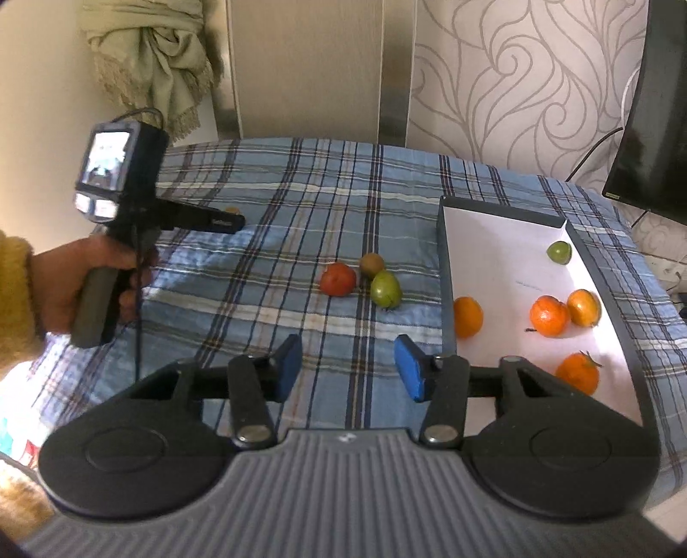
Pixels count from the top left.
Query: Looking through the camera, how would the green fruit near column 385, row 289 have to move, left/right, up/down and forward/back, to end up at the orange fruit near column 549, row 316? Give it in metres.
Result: right by 0.14, down by 0.02 and back by 0.04
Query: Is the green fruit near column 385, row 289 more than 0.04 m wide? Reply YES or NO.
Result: NO.
